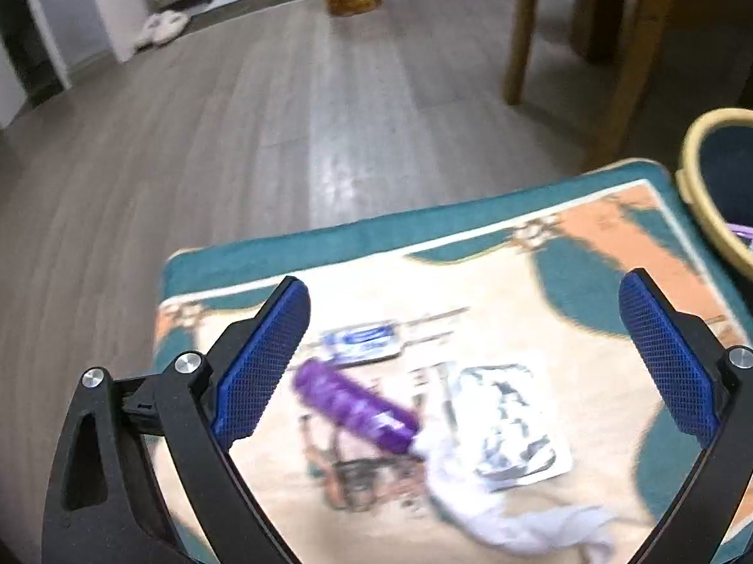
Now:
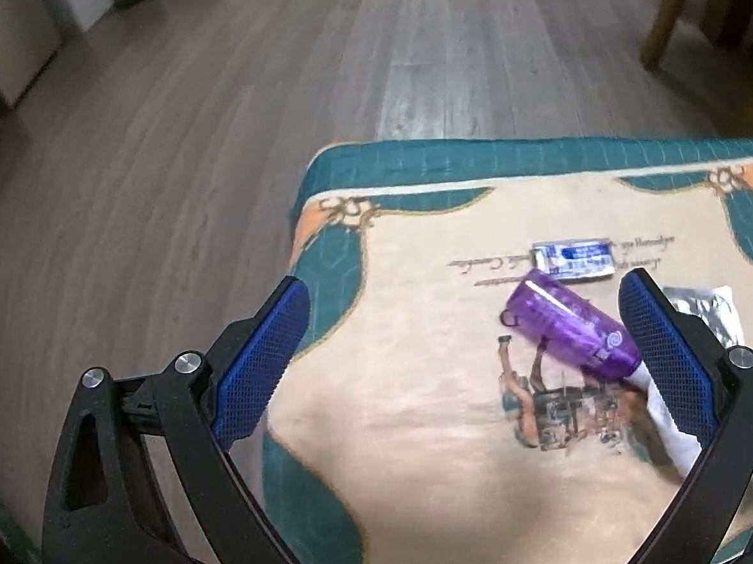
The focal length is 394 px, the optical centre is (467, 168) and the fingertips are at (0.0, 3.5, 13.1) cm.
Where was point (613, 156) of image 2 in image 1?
[403, 233]
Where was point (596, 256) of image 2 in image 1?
[378, 338]
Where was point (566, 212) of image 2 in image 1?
[355, 297]
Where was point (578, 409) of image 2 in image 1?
[376, 477]
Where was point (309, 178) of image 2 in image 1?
[163, 284]
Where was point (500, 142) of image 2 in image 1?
[302, 235]
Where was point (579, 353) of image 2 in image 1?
[357, 431]
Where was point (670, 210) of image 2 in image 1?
[465, 278]
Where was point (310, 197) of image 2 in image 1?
[161, 303]
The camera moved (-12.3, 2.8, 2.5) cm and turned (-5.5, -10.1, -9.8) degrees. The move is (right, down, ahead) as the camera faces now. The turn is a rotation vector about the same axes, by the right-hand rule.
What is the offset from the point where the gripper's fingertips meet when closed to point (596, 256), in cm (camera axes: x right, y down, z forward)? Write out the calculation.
Match in image 1: (378, 338)
Lens distortion: too large to triangulate
Estimated depth: about 25.3 cm
Right of the camera: about 8.7 cm
Down from the camera: about 6.0 cm
From the fingertips = (right, down, depth) - fingertips = (8.7, 6.0, 25.3) - (0.0, 3.5, 13.1) = (8.7, 2.5, 12.2) cm
Between the fingers? no
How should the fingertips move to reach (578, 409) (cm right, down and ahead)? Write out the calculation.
Match in image 1: (376, 477)
Lens distortion: too large to triangulate
Estimated depth: about 19.9 cm
Right of the camera: about 6.7 cm
Down from the camera: about 14.6 cm
From the fingertips = (right, down, depth) - fingertips = (6.7, 14.6, 19.9) - (0.0, 3.5, 13.1) = (6.7, 11.1, 6.8) cm
Between the fingers? no
